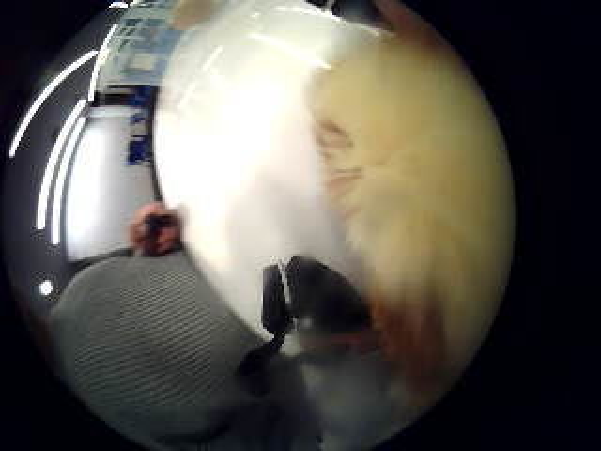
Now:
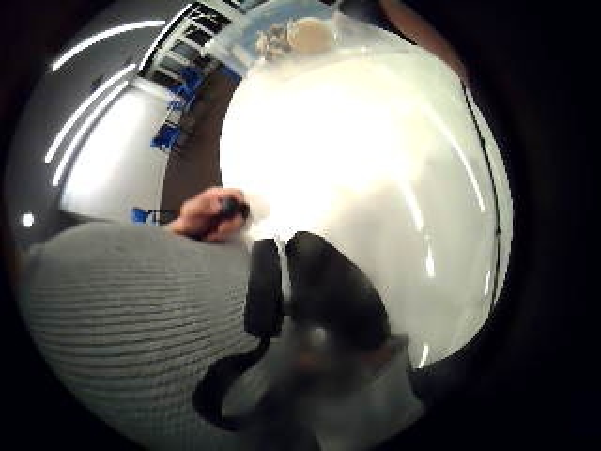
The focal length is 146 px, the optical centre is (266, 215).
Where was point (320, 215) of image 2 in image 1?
[220, 209]
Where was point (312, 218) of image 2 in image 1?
[216, 215]
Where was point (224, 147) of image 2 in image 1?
[156, 159]
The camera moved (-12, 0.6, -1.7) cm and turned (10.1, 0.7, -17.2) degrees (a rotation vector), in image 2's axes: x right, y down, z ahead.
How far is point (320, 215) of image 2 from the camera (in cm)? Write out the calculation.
Match in image 1: (220, 209)
Lens distortion: small
Corrected for the turn = (220, 209) rotated by (-10.1, -0.7, 17.2) degrees = (218, 221)
Parallax in x = 218 - 320 = -102 px
Pixels from centre = 218 - 266 = -48 px
Depth = (focal length * move right - pixels from centre * move ahead) / parallax = (146 * (-12) - (-48) * (-1.7)) / (-102) = (-1752 - 81.6) / (-102) = -1833.6 / (-102) = 18.0 cm
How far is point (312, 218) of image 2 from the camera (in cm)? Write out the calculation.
Match in image 1: (216, 215)
Lens distortion: small
Corrected for the turn = (216, 215) rotated by (-10.1, -0.7, 17.2) degrees = (212, 225)
Parallax in x = 212 - 312 = -100 px
Pixels from centre = 212 - 266 = -54 px
Depth = (focal length * move right - pixels from centre * move ahead) / parallax = (146 * (-12) - (-54) * (-1.7)) / (-100) = (-1752 - 91.8) / (-100) = -1843.8 / (-100) = 18.4 cm
